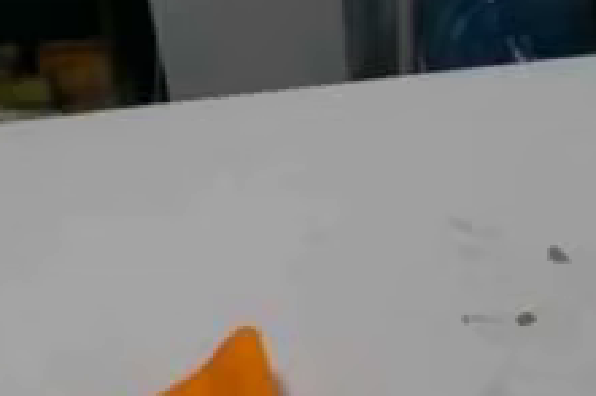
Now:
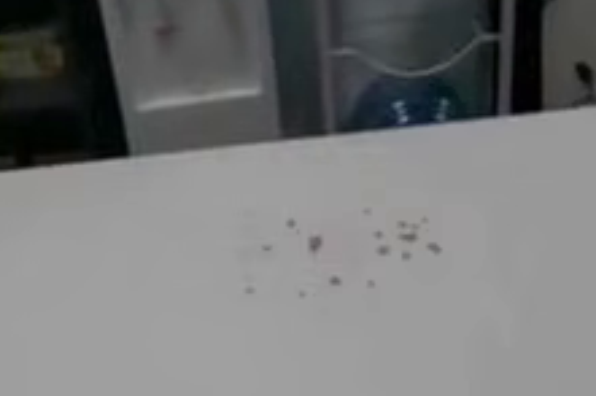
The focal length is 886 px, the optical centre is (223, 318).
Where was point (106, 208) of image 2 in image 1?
[184, 206]
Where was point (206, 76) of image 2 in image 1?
out of view
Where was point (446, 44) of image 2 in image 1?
out of view
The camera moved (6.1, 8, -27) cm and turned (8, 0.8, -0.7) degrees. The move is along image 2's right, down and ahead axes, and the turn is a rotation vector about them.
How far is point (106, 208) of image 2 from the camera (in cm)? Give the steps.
Same point in image 1: (184, 206)
Lens distortion: small
Corrected for the turn = (184, 206) rotated by (-8, -0.8, 0.7) degrees = (173, 330)
Parallax in y = 330 - 208 = 122 px
Pixels from centre = 330 - 318 = 12 px
Depth = (focal length · move down - pixels from centre · move ahead) / parallax = (886 · 8 - 12 · (-27)) / 122 = (7088 - (-324)) / 122 = 7412 / 122 = 60.8 cm
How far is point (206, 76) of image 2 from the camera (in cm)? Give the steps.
Same point in image 1: out of view, so can't triangulate
Depth by eye ≈ 164.9 cm
